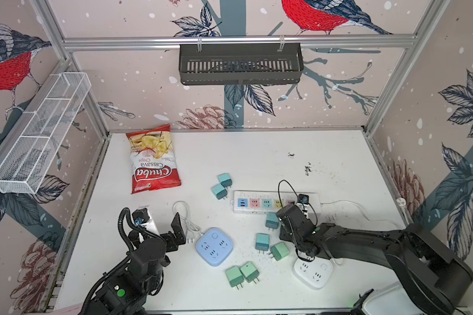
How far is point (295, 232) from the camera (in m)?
0.71
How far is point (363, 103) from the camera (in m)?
1.18
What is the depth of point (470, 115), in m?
0.72
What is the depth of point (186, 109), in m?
1.20
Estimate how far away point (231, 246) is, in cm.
87.7
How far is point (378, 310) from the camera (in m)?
0.60
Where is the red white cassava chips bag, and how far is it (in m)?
(154, 166), 1.063 m
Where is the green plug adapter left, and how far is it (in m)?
(234, 273), 0.835 m
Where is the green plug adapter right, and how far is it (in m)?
(250, 273), 0.820 m
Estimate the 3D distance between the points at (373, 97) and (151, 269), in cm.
107.3
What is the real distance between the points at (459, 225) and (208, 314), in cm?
75.3
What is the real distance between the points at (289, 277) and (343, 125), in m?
0.75
